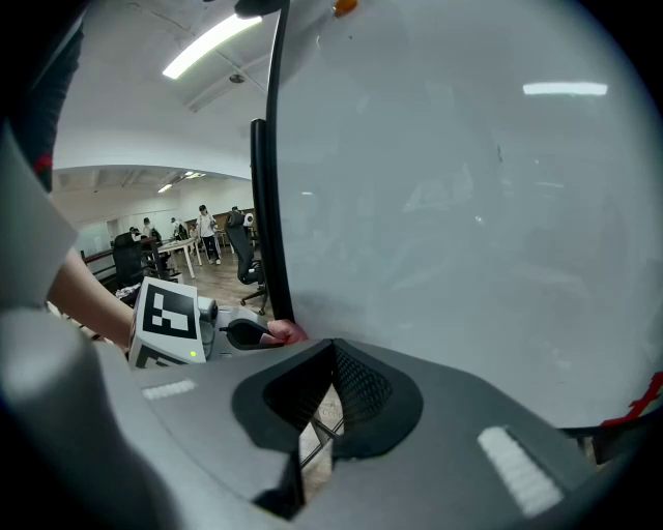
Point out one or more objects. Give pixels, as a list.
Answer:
- cloth (287,332)

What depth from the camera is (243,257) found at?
1633 millimetres

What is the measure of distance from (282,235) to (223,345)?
0.19 metres

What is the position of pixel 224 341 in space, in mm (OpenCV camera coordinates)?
(-124, 87, 142)

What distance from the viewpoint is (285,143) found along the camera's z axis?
0.663 feet

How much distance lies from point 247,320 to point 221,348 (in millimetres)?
52

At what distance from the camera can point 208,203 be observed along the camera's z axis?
15.244 feet

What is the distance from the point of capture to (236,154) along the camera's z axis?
3032 millimetres

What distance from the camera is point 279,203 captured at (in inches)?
9.58

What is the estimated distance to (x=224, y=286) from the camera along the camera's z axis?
7.996 ft

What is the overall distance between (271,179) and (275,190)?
2.1 cm

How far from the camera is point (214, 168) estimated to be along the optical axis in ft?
8.42

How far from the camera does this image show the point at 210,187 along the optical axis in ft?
14.30

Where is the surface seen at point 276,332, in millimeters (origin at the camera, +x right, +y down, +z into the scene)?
(-79, 92, 189)

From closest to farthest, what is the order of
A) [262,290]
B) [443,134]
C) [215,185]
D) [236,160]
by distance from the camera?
[443,134] → [262,290] → [236,160] → [215,185]

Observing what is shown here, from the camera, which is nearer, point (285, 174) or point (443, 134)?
point (443, 134)

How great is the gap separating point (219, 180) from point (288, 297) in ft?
20.60
